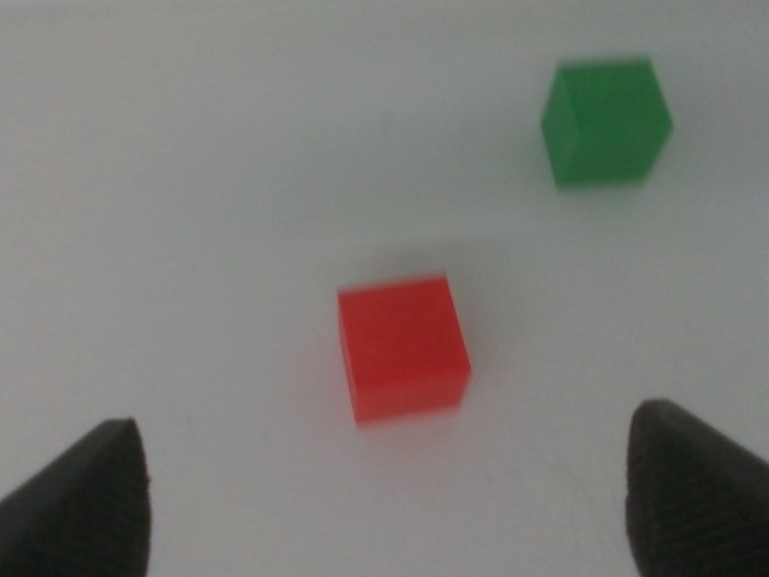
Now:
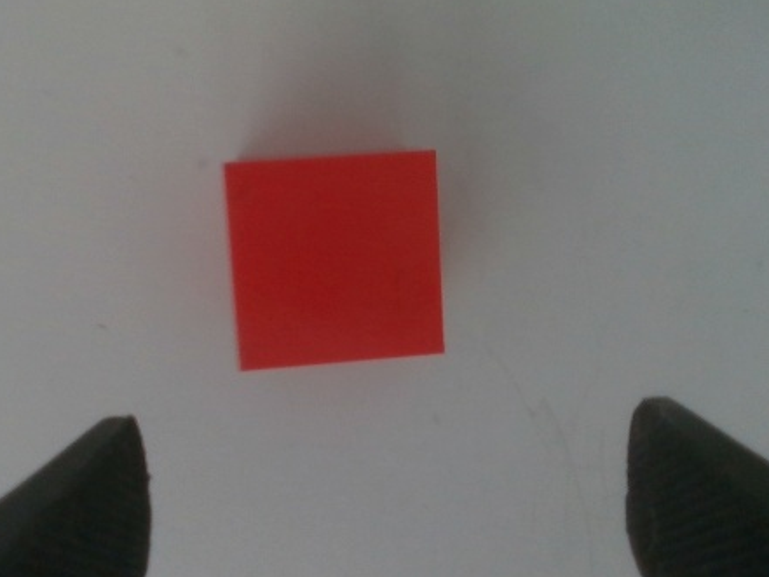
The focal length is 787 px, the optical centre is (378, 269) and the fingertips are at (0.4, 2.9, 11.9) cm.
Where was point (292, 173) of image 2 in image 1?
[373, 292]
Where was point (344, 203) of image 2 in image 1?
[402, 299]
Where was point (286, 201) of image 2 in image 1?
[371, 304]
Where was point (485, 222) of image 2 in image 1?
[494, 352]
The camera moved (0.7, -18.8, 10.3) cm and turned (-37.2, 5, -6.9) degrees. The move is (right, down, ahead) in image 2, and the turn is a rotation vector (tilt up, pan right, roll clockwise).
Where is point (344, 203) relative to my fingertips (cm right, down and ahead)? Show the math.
Same point in image 1: (402, 299)
Lens distortion: small
With the camera's turn undone = (402, 299) rotated by (37.2, -5, 6.9) degrees = (360, -283)
Disparity in y = -283 - 203 = -486 px
Pixels from centre = -283 - 269 = -552 px
Depth = (focal length · move down - pixels from centre · move ahead) / disparity = (787 · (-18.8) - (-552) · 10.3) / (-486) = (-14795.6 - (-5685.6)) / (-486) = -9110 / (-486) = 18.7 cm
Right of the camera = (x - centre x) · depth / focal length = (344 - 378) · 18.7 / 787 = -0.8 cm
Down from the camera = (y - centre y) · depth / focal length = (203 - 269) · 18.7 / 787 = -1.6 cm
Offset = (right, down, depth) - fingertips = (-0.8, -1.6, 18.7) - (0.4, 2.9, 11.9) = (-1.2, -4.5, 6.8) cm
Would the fingertips close on that exact spot? no
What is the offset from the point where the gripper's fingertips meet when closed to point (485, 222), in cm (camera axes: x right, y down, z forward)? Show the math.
Same point in image 1: (494, 352)
Lens distortion: small
With the camera's turn undone = (494, 352) rotated by (37.2, -5, 6.9) degrees = (457, -192)
Disparity in y = -192 - 222 = -414 px
Pixels from centre = -192 - 269 = -461 px
Depth = (focal length · move down - pixels from centre · move ahead) / disparity = (787 · (-18.8) - (-461) · 10.3) / (-414) = (-14795.6 - (-4748.3)) / (-414) = -10047.3 / (-414) = 24.3 cm
Right of the camera = (x - centre x) · depth / focal length = (485 - 378) · 24.3 / 787 = 3.3 cm
Down from the camera = (y - centre y) · depth / focal length = (222 - 269) · 24.3 / 787 = -1.5 cm
Offset = (right, down, depth) - fingertips = (3.3, -1.5, 24.3) - (0.4, 2.9, 11.9) = (2.9, -4.4, 12.4) cm
Would the fingertips close on that exact spot? no
